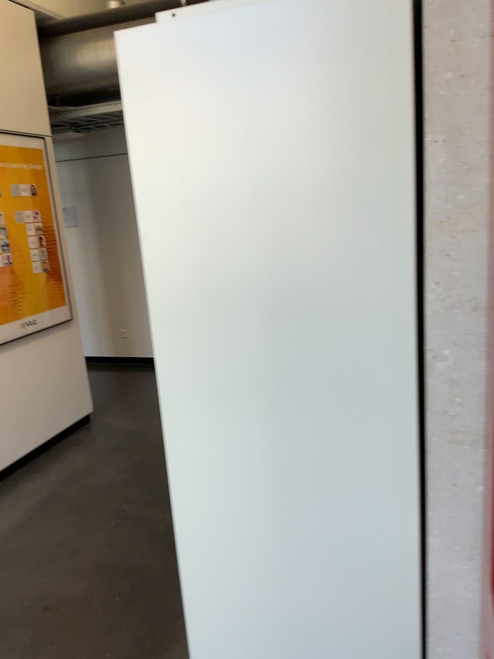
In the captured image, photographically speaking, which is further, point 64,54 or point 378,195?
point 64,54

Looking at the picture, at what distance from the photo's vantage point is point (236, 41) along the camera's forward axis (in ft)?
2.96

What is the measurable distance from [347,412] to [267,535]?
0.32 metres

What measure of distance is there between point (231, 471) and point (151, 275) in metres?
0.42

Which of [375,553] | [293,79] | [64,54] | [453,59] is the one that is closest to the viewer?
[453,59]

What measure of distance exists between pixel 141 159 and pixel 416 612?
0.98 m

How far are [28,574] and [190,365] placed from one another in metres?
2.01

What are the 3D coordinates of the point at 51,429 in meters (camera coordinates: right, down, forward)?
(-1.35, 0.75, 3.81)

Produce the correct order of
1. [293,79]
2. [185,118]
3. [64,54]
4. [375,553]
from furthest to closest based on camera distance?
[64,54] → [375,553] → [185,118] → [293,79]

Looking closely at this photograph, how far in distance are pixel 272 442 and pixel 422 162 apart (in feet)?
1.89

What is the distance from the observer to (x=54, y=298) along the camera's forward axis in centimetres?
383

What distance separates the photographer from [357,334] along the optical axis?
95 centimetres

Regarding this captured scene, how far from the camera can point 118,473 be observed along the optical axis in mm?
3426

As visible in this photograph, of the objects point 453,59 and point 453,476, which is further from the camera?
point 453,476

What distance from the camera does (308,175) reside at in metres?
0.91

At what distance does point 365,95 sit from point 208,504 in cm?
82

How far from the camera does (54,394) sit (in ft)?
12.7

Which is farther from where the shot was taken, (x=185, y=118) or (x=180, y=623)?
(x=180, y=623)

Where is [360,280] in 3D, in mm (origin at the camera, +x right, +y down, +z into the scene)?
(193, -70, 924)

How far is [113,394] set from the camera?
4859 mm

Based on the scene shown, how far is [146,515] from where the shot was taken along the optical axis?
9.62ft

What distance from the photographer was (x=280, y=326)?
99cm

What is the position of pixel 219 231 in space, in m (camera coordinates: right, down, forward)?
(-0.05, -0.16, 0.99)
